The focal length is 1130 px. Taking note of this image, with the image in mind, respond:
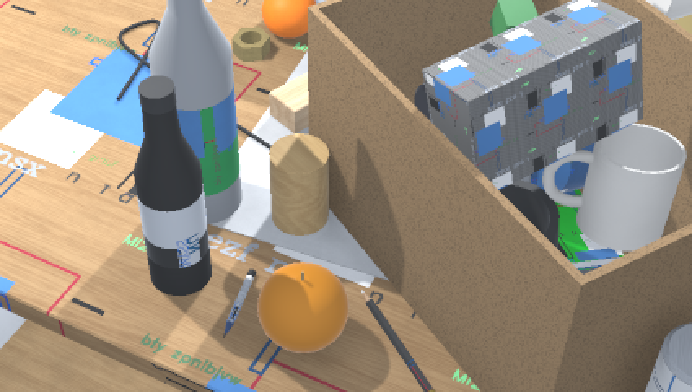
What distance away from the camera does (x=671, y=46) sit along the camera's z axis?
3.322ft

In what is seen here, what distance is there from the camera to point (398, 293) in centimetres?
107.3

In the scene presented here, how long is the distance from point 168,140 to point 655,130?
0.410 m

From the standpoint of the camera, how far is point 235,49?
1323mm

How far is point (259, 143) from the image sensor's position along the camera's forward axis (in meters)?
1.218

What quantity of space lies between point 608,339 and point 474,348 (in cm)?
13.7

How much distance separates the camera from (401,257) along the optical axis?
3.408 feet

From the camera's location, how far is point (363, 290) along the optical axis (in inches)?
42.33

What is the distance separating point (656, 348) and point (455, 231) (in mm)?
189

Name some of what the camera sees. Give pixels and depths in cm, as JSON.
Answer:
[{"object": "cylinder", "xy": [300, 184], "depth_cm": 107.2}, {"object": "bottle", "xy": [199, 77], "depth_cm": 100.2}]

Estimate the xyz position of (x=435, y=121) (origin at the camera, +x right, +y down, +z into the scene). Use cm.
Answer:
(7.3, -6.1, 94.1)

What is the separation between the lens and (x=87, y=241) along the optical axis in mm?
1113

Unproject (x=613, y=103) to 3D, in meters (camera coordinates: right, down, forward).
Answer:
(0.217, -0.075, 0.946)

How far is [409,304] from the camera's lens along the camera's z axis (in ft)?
3.482
